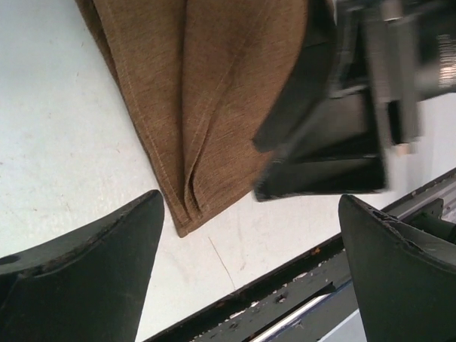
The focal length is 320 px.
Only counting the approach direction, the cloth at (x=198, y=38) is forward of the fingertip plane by 16.2 cm.
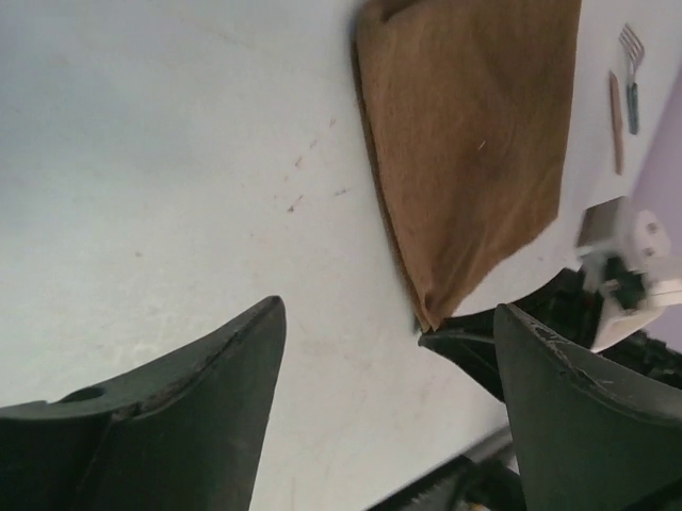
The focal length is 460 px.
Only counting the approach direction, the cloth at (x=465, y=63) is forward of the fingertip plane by 18.5 cm.
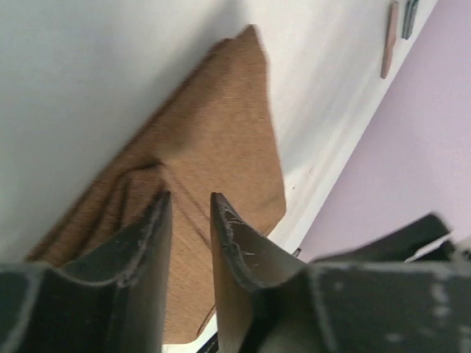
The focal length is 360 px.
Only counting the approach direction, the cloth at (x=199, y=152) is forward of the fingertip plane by 2.5 cm.
